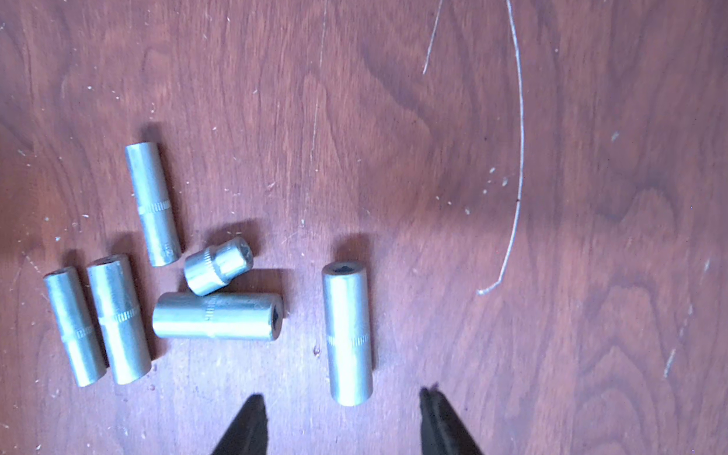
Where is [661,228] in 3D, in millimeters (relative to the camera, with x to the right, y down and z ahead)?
(101, 0, 137)

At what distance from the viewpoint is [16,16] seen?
0.483ft

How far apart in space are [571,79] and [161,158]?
6.03 inches

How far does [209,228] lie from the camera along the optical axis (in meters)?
0.157

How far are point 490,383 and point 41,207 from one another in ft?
0.645

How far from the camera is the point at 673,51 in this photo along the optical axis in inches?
4.93

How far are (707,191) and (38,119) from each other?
0.251 meters

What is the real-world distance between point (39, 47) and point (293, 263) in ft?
0.428

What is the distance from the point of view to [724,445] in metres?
0.151

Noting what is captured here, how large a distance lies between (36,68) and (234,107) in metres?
0.086

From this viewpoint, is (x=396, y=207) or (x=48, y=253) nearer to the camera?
(x=396, y=207)

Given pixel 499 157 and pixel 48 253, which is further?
pixel 48 253

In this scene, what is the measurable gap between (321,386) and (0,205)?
6.16 inches

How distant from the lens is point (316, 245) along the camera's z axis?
0.501 ft

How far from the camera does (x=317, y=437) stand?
17.0cm

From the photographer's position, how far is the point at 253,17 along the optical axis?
13.7cm

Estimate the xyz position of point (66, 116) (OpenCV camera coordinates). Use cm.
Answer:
(-12.1, -4.2, 15.4)

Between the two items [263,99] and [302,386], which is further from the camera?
[302,386]

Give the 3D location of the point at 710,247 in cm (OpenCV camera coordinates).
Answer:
(11.7, 0.6, 13.7)

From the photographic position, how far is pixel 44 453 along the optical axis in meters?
0.190

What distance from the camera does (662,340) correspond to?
146 millimetres
